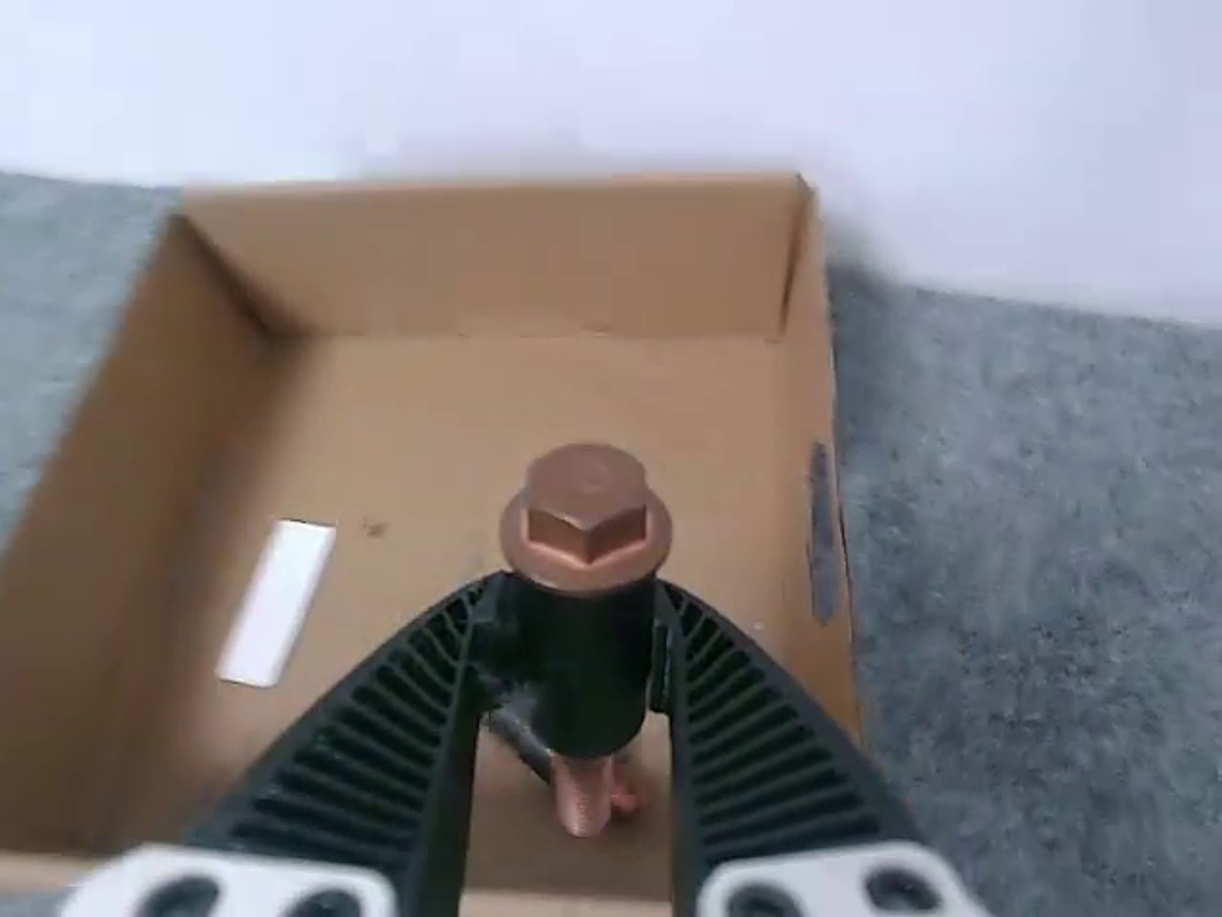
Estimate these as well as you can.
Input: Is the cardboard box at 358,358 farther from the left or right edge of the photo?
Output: right
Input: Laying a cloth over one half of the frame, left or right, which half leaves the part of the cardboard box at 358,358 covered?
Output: left
